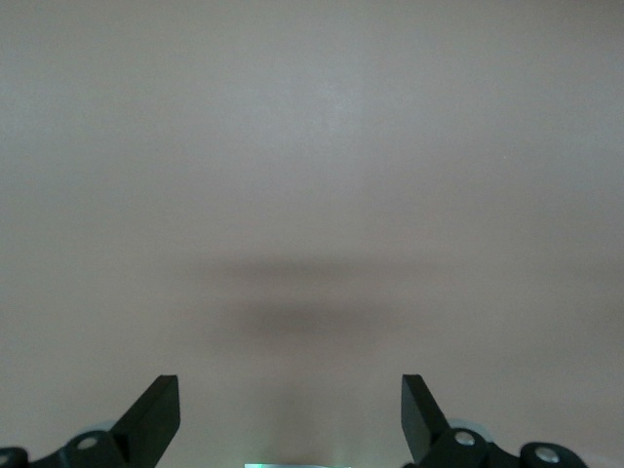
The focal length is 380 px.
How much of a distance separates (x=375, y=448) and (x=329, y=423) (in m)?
0.097

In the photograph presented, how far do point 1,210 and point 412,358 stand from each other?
713 mm

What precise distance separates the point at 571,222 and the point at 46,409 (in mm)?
942

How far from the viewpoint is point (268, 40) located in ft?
1.808

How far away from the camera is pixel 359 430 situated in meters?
0.661

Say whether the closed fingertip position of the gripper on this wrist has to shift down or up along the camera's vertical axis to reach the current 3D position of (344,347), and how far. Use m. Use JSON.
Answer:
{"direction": "down", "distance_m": 0.121}

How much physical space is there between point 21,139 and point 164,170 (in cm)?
22.5

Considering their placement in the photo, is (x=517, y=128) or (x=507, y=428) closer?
(x=517, y=128)

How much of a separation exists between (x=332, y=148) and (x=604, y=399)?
631mm

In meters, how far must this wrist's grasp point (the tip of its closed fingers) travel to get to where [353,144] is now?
0.465

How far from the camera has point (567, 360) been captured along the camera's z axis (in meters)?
0.633

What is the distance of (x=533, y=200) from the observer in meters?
0.587

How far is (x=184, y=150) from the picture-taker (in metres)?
0.581

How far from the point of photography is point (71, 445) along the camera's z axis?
0.334 feet

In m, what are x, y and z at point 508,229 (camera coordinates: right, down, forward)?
(0.306, -0.014, 0.596)

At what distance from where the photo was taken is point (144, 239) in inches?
23.86

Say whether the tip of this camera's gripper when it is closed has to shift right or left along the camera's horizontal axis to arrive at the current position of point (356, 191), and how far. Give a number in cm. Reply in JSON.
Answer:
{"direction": "right", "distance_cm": 7.5}

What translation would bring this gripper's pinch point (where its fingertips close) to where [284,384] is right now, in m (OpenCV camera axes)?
(-0.043, 0.189, 0.483)

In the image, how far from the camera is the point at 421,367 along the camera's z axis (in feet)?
2.093

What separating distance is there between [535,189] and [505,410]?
381mm

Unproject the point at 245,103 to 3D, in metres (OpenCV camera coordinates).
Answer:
(-0.105, -0.202, 0.568)

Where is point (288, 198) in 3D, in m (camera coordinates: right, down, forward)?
(-0.042, -0.062, 0.591)

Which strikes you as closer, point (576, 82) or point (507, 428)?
point (576, 82)

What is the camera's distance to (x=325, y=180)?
0.586 m

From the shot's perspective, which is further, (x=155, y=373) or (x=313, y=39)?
(x=155, y=373)
